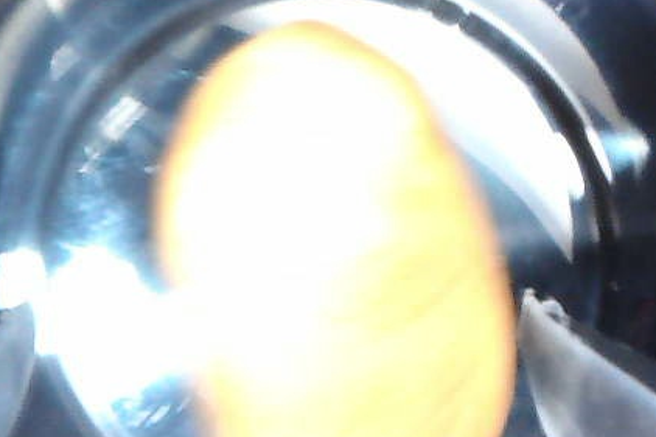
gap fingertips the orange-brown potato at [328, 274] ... 2.9 cm
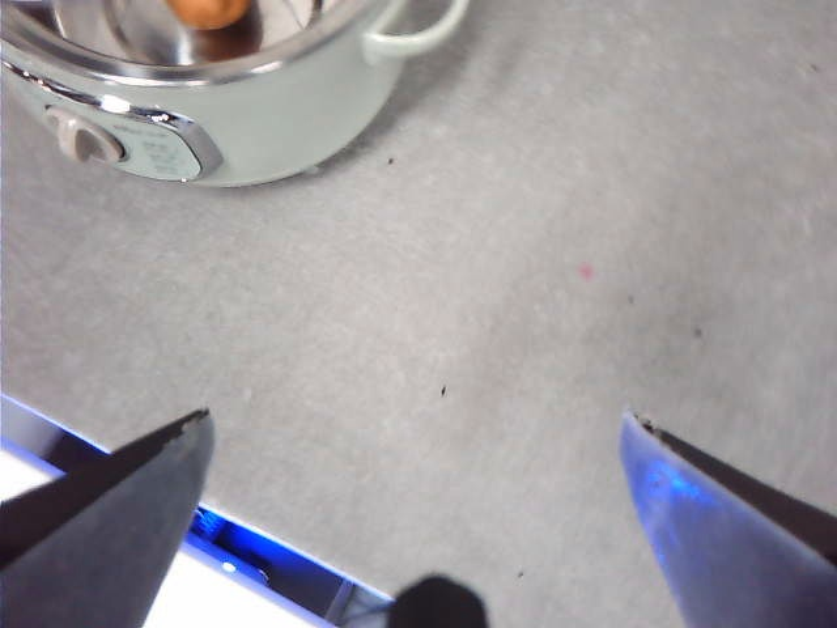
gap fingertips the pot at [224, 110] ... 22.7 cm
